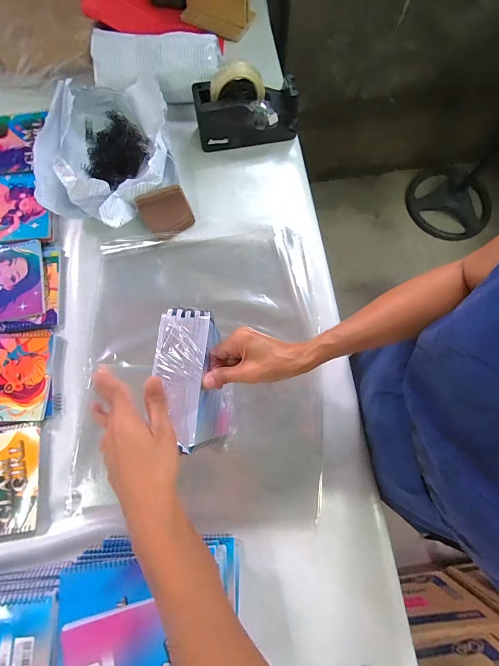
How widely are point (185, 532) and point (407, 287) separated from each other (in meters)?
0.33

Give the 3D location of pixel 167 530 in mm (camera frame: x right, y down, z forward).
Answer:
(-60, 145, 223)

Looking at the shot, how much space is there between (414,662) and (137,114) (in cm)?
103.2

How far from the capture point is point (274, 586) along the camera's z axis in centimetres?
45.8

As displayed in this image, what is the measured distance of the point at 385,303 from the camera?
0.35 metres

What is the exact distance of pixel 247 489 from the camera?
1.616ft

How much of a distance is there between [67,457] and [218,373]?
0.35m

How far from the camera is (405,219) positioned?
5.287 ft

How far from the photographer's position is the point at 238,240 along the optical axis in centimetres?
59.2

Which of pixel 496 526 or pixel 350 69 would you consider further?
pixel 350 69

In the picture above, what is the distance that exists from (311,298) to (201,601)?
45.6cm

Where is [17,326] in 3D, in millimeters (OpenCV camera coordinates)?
(-413, -12, 542)

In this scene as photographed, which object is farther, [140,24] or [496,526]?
[140,24]

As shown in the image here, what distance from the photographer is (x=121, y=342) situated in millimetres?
552

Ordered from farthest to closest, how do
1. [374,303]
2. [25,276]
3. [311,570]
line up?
[25,276] → [311,570] → [374,303]

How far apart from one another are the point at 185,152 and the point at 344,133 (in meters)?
1.27

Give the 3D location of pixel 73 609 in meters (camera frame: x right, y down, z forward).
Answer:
(-0.216, 0.338, 0.373)

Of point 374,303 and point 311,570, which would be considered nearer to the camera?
point 374,303

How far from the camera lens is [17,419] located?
495 mm

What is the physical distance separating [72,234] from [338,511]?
27.39 inches

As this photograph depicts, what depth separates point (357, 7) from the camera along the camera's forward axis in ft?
3.52

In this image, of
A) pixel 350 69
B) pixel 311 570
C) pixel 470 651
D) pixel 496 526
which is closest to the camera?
pixel 496 526

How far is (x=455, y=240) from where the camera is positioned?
1.55 metres
